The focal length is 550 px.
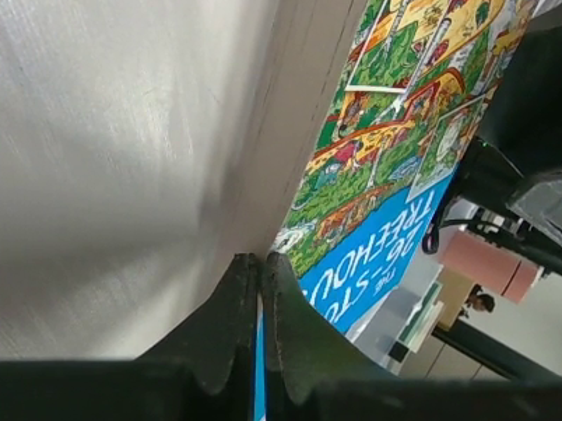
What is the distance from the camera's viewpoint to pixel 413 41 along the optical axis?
143 millimetres

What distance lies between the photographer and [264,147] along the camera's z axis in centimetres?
13.6

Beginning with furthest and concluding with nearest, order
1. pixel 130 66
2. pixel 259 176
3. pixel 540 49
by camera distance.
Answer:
pixel 540 49, pixel 259 176, pixel 130 66

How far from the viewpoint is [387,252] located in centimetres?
23.8

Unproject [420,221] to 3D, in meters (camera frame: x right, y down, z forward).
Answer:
(0.064, 0.005, 0.255)

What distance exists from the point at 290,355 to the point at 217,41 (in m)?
0.063

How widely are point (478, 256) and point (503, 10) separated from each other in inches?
29.08

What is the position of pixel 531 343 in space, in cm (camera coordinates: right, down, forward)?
(140.5, 74.5, 313.6)

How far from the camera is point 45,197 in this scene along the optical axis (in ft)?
0.290

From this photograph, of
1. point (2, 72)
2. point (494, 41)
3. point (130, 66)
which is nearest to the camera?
point (2, 72)

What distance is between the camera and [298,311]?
101 mm

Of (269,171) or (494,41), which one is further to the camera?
(494,41)

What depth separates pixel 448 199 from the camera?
1.606 ft

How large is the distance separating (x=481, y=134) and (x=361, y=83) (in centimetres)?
16.3

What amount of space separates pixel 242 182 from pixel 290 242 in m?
0.022

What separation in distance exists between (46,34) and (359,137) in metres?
0.094

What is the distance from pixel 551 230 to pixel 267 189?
0.361 feet

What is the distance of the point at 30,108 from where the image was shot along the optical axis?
0.251 ft

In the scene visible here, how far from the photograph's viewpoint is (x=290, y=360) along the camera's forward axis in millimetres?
79

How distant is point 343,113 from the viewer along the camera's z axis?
133 millimetres

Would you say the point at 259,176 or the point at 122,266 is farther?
the point at 259,176

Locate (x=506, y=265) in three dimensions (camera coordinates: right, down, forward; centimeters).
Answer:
(34.5, 8.3, 85.5)

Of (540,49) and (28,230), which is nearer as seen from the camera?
(28,230)
